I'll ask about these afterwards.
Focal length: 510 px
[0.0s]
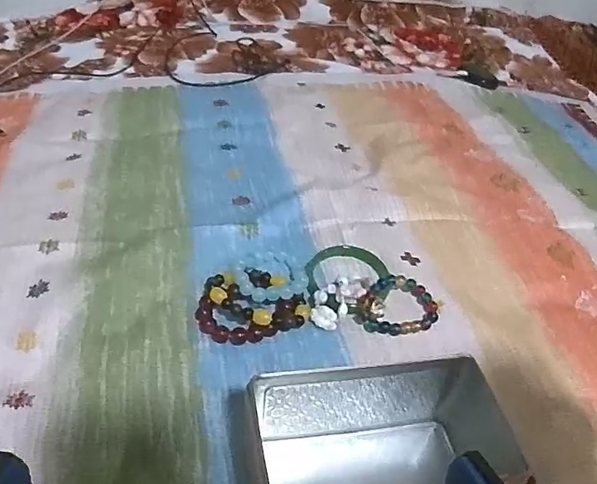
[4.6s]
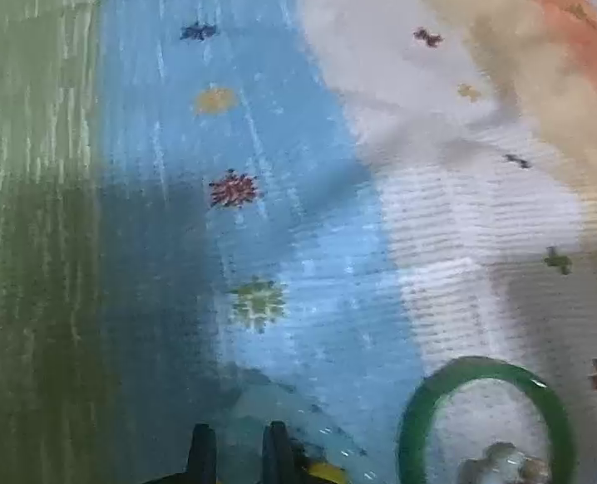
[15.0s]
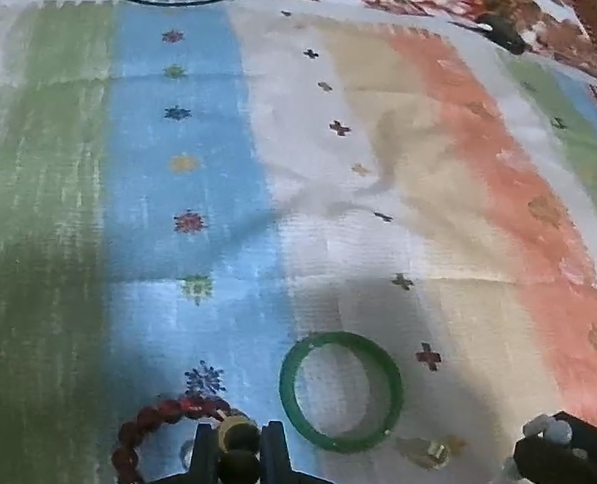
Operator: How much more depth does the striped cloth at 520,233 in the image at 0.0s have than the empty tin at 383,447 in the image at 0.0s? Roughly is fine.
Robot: 22cm
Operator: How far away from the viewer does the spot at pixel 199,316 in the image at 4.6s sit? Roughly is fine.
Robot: 18cm
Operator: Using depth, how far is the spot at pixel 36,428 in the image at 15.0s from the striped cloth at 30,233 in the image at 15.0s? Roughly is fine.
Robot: 13cm
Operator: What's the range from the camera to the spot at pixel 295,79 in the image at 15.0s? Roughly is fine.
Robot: 48cm
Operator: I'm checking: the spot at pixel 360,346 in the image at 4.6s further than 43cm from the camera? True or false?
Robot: False
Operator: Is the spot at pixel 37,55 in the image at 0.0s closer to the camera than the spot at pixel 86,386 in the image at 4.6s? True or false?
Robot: False
